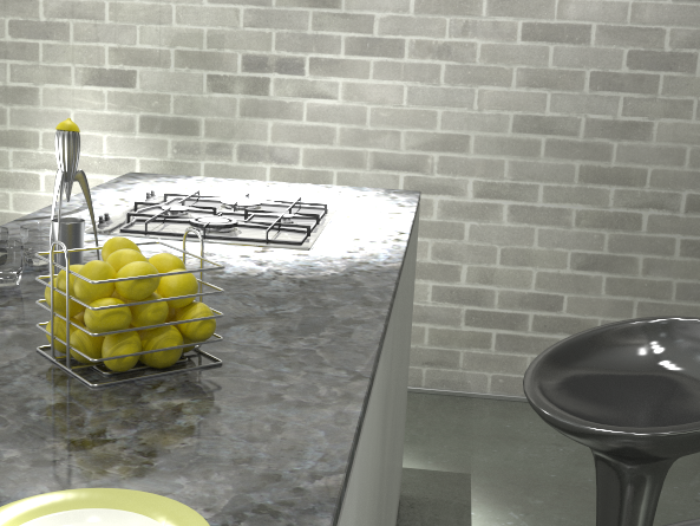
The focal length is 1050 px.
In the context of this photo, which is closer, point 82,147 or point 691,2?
point 691,2

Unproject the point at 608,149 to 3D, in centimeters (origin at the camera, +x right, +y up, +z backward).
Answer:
(99, 43, -404)

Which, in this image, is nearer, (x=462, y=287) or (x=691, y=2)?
(x=691, y=2)

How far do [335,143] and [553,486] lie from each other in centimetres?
156

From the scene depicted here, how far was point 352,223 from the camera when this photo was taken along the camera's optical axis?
2.55m

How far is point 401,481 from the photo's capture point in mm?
3449

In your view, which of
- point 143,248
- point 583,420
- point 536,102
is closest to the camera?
point 583,420

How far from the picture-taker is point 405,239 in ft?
7.86

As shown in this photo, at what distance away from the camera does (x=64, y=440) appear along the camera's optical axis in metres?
1.16

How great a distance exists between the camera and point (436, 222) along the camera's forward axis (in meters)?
4.17

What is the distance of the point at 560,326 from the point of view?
13.8 feet

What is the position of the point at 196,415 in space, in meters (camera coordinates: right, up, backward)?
(-0.19, -0.18, -1.26)

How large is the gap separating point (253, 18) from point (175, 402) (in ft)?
9.85

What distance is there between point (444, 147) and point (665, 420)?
239 cm

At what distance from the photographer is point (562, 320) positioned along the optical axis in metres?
4.20

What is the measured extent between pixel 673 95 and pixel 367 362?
2855 mm

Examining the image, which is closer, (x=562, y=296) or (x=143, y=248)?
(x=143, y=248)

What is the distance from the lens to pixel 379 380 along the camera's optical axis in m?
1.64

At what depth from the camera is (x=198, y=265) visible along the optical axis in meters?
2.04

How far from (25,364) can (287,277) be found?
665mm

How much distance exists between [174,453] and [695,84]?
10.8 feet

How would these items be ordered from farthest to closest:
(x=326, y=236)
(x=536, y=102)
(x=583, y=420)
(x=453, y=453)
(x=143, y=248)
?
(x=536, y=102), (x=453, y=453), (x=326, y=236), (x=143, y=248), (x=583, y=420)

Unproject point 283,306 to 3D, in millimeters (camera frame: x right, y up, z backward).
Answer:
(-112, -74, -1768)
